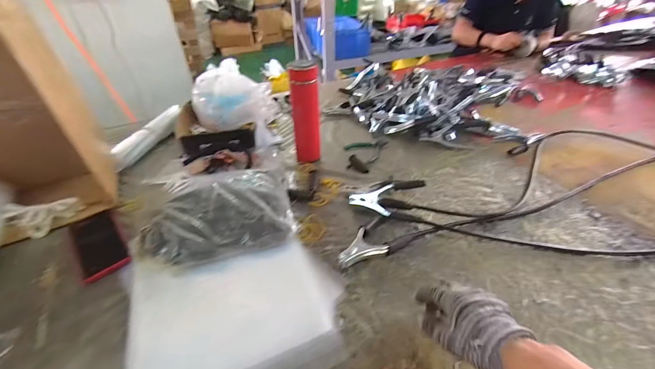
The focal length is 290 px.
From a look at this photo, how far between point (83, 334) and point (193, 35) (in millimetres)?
2341

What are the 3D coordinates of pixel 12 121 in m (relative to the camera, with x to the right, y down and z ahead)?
(-0.640, -0.129, 0.585)

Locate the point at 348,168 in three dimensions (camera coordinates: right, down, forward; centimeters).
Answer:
(5.3, -3.8, 71.0)

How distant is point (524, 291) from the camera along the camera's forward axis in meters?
0.45

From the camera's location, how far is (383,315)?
421 millimetres

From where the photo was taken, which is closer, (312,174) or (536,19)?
(312,174)

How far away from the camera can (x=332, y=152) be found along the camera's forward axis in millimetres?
772

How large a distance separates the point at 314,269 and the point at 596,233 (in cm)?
53.3

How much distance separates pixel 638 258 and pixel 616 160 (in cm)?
34.8

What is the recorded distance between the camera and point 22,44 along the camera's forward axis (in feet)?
1.40

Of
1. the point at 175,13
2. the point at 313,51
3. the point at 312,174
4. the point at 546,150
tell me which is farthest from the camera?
the point at 313,51

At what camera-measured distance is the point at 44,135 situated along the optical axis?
625 mm

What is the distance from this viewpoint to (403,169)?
70.2cm

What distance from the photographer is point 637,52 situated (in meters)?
1.56

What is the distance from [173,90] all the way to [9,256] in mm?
1114

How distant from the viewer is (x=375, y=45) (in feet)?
7.90

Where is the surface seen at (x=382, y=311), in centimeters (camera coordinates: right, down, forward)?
(8.2, 18.8, 42.5)

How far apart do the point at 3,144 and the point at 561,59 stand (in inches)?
74.35

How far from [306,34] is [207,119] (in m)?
1.83

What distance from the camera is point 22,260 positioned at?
498mm

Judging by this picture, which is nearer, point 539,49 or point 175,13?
point 539,49

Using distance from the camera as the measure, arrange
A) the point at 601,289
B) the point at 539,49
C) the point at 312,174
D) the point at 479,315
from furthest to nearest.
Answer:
the point at 539,49, the point at 312,174, the point at 601,289, the point at 479,315

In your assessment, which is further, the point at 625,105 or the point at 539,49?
the point at 539,49
